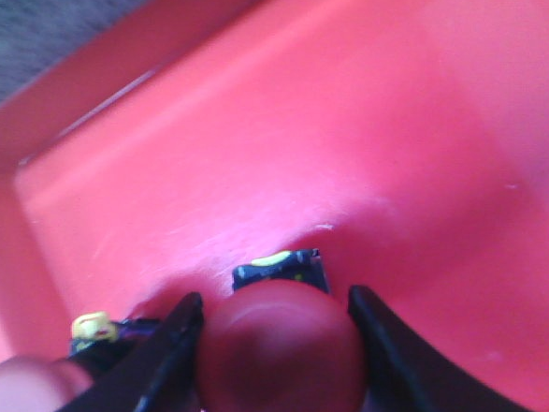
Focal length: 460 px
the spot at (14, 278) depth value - 20.1 cm
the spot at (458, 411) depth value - 6.5 cm
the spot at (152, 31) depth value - 18.1 cm
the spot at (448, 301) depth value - 16.7 cm
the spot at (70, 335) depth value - 19.9 cm
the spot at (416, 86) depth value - 17.7 cm
